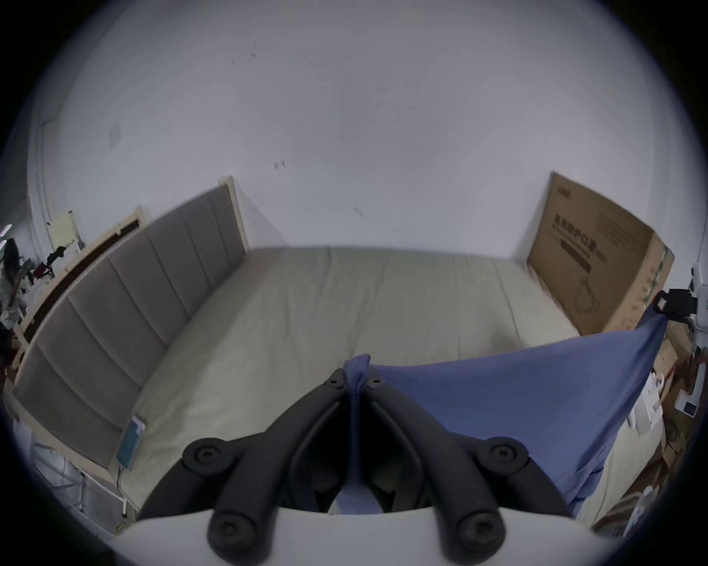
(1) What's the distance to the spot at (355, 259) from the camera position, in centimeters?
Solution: 85.2 cm
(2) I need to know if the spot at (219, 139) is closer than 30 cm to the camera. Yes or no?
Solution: No
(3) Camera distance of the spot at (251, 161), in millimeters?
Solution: 746 mm
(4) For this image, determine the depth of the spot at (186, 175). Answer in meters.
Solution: 0.769 m
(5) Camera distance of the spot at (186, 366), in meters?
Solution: 0.439 m
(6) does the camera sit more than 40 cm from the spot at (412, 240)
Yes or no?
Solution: Yes
